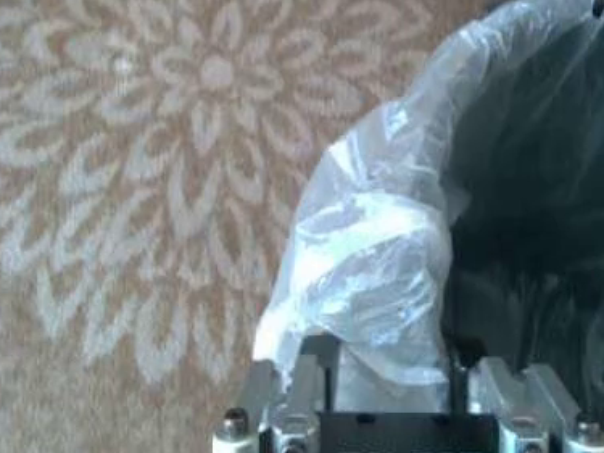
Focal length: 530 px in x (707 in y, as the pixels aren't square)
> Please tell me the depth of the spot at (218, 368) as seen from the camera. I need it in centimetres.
Depth: 46 cm.
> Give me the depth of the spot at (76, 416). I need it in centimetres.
Close to 45 cm.
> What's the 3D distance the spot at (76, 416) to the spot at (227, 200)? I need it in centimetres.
Roughly 18 cm.
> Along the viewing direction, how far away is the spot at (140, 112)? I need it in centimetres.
It's roughly 54 cm from the lens.
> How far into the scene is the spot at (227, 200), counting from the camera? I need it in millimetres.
About 510 mm.
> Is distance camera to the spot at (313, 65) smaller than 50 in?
yes
